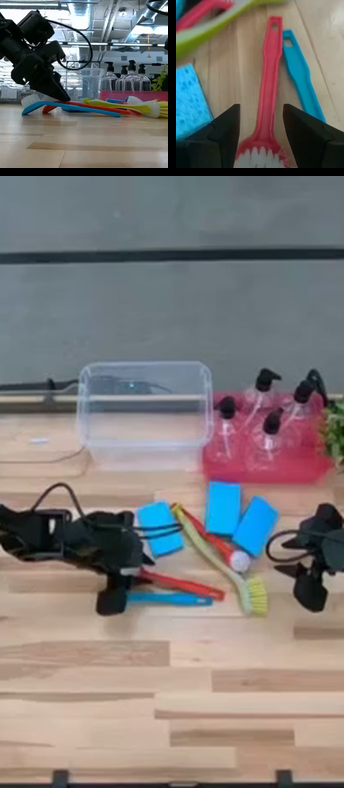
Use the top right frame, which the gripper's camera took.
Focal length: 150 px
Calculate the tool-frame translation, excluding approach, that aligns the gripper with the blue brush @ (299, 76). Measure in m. To center the blue brush @ (299, 76) on the tool axis, the gripper moves 0.041 meters to the right and 0.011 meters up.
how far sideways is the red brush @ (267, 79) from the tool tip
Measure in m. The left/right displacement of the red brush @ (267, 79) relative to the tool tip is 0.008 meters to the right.
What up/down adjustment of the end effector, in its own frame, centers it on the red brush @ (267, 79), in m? In end-effector coordinates, the vertical delta from the gripper's pointing axis to the red brush @ (267, 79) is 0.011 meters up.
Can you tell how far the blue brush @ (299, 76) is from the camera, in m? The blue brush @ (299, 76) lies at roughly 0.153 meters from the camera.
